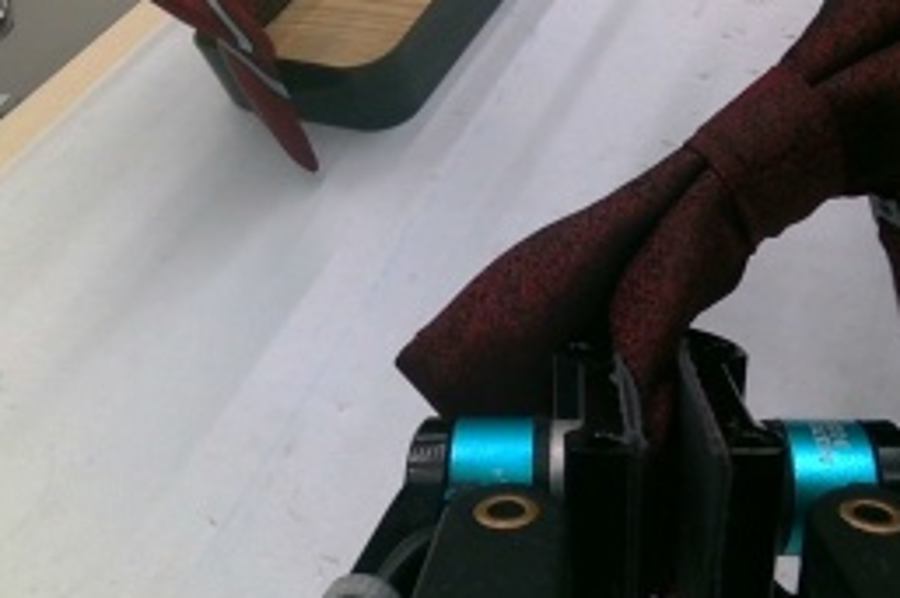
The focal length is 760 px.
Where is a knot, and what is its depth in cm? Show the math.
Pixel: (765, 141)
Edges: (726, 184), (831, 114)
Size in the image = sqrt((831 - 726)^2 + (184 - 114)^2) = 126 px
Actual size: about 1.4 cm
Distance = focal length * actual size / size in the image = 760 * 1.4 / 126 = 8.4 cm
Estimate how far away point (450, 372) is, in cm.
9.6
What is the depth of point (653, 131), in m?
0.286
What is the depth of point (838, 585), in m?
0.061
